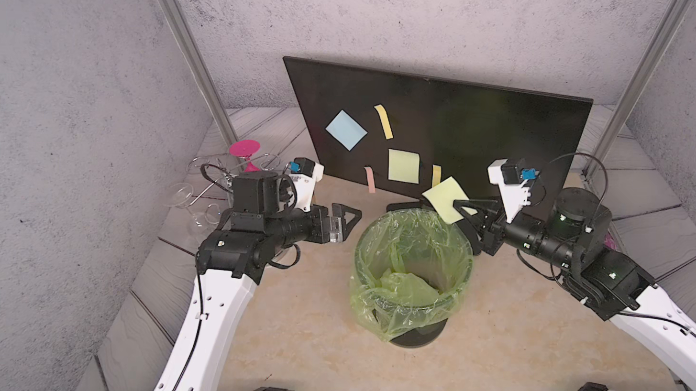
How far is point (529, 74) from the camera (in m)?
1.001
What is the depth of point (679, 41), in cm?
86.9
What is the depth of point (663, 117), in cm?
92.2
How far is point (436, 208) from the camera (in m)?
0.657
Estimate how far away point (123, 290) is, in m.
0.710
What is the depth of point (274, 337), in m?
0.879
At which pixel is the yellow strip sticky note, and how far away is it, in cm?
(388, 131), 77.2 cm
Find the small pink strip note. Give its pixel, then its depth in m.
(371, 182), 0.932 m
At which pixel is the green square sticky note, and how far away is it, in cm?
(403, 166), 82.9 cm
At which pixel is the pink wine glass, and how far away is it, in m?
(246, 147), 0.910 m
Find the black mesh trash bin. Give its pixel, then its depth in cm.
(411, 266), 88.4 cm
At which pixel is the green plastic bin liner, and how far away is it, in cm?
(413, 265), 88.3 cm
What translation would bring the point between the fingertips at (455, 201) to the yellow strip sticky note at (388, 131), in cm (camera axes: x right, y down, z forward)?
-12.1, -14.9, 14.8
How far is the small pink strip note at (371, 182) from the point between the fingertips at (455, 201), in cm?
35.4
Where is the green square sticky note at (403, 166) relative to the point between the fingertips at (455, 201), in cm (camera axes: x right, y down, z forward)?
-8.7, -8.0, 20.4
